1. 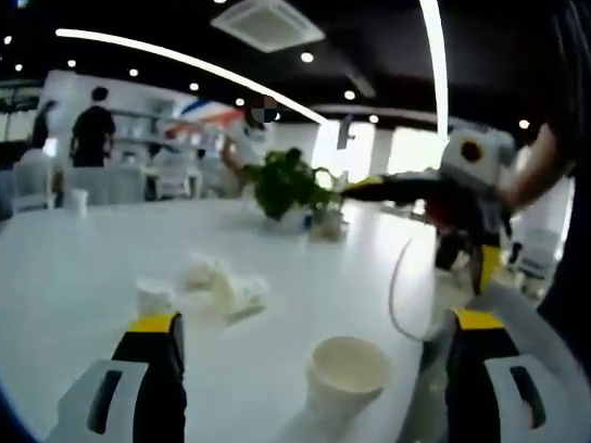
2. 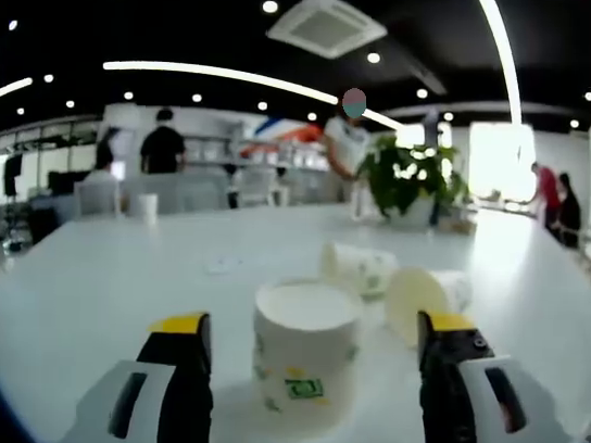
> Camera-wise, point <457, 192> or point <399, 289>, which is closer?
Point <399, 289>
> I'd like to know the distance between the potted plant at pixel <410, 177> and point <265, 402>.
About 650 millimeters
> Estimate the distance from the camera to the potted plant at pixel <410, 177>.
About 601 millimeters
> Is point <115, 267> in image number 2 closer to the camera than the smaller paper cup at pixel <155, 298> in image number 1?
No
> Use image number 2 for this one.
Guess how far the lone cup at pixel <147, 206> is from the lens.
About 623 millimeters
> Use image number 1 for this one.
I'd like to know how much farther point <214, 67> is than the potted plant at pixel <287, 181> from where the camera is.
About 2236 millimeters
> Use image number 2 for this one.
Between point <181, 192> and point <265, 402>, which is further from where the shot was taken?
Point <181, 192>
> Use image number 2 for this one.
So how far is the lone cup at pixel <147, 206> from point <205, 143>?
About 4383 millimeters
